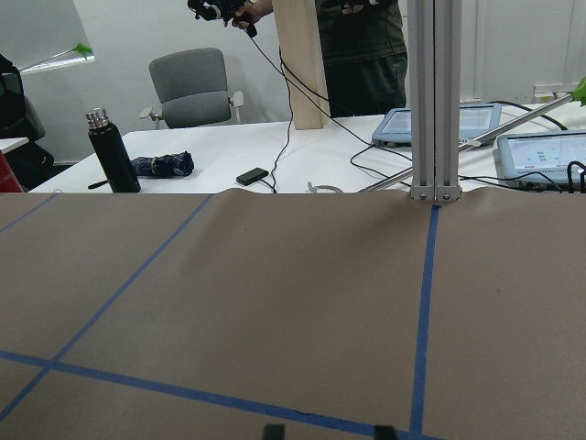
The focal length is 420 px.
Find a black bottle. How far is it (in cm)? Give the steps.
Position in the image: (104, 135)
Endpoints: (98, 158), (124, 147)
Span in the image = √((124 - 98)² + (158 - 147)²) = 28 px
Actual span ≈ 6.9 cm
Depth = focal length × actual span / span in the image = 420 × 6.9 / 28 = 103.5 cm
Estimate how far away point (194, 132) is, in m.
1.49
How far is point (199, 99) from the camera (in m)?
2.46
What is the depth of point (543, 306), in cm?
42.5
